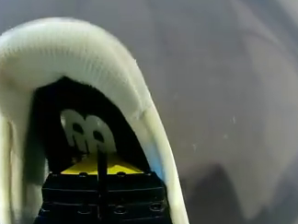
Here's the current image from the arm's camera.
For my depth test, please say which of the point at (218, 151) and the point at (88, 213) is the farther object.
The point at (218, 151) is further away.

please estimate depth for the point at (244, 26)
Depth: 21.5 cm.

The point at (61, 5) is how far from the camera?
16.4 cm or so.

